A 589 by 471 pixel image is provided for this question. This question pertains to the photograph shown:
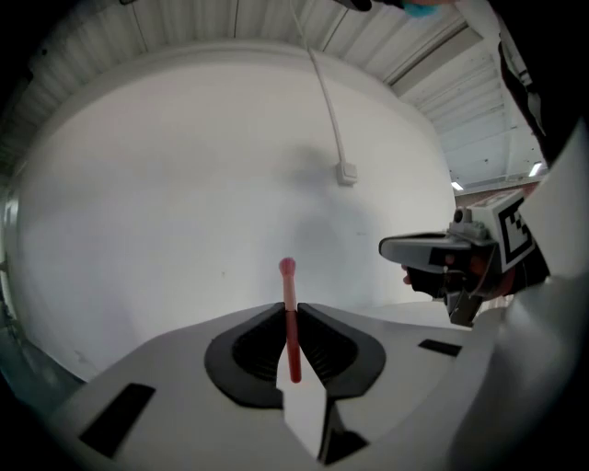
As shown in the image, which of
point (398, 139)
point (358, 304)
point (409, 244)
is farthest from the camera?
point (398, 139)

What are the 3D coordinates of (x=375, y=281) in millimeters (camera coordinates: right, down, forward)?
(429, 234, 626)

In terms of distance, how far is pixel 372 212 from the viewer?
618mm

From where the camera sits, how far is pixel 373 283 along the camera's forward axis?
2.032 feet

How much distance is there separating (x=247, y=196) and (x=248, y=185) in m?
0.040

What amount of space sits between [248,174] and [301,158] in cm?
22.1

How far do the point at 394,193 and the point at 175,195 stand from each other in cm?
103.9

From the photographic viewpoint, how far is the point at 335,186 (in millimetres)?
556

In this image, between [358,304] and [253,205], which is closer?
[253,205]

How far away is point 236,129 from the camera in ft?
1.433

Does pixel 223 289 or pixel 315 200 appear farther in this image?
pixel 315 200

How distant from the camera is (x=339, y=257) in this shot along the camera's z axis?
0.558 meters

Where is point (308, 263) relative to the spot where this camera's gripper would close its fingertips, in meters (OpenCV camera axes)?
(0.056, 0.051, 0.408)

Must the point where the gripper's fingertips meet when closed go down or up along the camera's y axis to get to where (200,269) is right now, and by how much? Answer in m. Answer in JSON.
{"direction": "down", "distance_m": 0.057}

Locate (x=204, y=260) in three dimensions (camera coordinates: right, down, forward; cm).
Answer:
(-28.8, 8.2, 41.3)

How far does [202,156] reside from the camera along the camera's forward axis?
405 mm

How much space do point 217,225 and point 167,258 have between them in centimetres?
21.0

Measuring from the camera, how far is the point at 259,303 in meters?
0.462

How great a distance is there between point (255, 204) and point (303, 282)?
1.103ft

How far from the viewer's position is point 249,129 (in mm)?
452

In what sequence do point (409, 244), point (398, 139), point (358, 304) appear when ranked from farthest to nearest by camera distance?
point (398, 139) → point (358, 304) → point (409, 244)

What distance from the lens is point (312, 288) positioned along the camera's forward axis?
20.54 inches

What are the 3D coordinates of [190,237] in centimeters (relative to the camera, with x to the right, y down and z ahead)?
(-33.2, 0.6, 40.0)

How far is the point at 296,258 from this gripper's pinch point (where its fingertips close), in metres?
0.395

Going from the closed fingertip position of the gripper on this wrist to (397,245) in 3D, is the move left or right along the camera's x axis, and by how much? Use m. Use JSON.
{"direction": "right", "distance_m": 0.118}

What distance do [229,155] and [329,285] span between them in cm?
63.7
